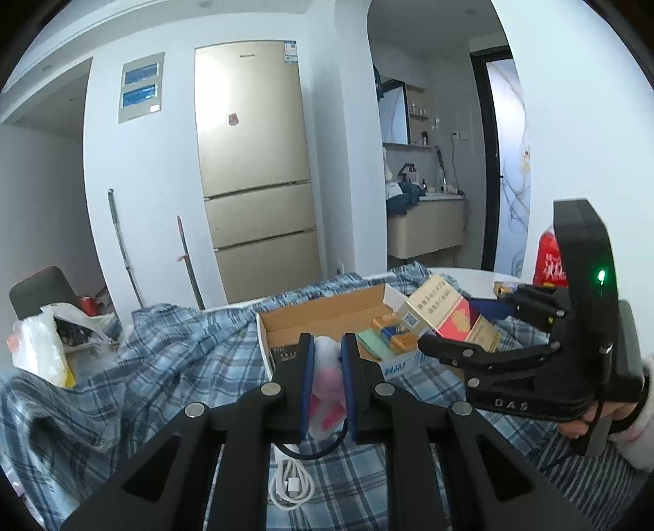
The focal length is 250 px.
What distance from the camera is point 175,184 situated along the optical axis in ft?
4.32

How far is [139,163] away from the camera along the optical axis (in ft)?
3.82

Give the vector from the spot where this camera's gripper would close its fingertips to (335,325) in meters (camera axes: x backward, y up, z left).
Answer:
(-0.286, -0.050, -0.014)

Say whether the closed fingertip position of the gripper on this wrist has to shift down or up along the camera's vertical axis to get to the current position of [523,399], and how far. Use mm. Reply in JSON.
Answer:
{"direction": "down", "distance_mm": 31}

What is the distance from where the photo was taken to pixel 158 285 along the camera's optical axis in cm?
146.1

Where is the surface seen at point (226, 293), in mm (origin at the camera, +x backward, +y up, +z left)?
(-1192, -93, 505)

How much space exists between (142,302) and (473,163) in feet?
9.25

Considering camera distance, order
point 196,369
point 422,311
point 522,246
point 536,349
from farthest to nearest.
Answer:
point 522,246 → point 196,369 → point 422,311 → point 536,349

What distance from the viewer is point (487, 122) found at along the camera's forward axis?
1.43 metres

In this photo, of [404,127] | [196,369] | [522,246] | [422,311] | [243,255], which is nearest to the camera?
[422,311]

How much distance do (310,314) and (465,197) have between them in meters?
1.82

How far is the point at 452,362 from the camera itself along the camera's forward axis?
15.1 centimetres

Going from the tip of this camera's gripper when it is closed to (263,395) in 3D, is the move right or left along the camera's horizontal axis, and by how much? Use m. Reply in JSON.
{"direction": "left", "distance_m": 0.019}

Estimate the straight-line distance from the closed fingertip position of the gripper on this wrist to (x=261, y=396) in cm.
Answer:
6.5

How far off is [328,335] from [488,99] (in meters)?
2.19

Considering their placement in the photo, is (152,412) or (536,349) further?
(152,412)

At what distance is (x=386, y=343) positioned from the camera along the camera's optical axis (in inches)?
13.61

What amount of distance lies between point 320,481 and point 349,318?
11.41 inches

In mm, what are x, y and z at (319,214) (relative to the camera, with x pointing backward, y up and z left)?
(-1812, 450, 53)

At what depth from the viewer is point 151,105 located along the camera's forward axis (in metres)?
1.05

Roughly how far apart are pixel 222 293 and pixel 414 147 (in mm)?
1970

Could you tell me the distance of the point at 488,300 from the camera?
0.616 ft

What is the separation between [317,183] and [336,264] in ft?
1.97

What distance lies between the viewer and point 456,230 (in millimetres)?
1787

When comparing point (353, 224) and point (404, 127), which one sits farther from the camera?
point (404, 127)

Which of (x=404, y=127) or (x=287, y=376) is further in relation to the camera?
(x=404, y=127)

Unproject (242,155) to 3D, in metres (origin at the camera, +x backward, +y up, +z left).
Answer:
(-1.011, 0.550, 0.388)
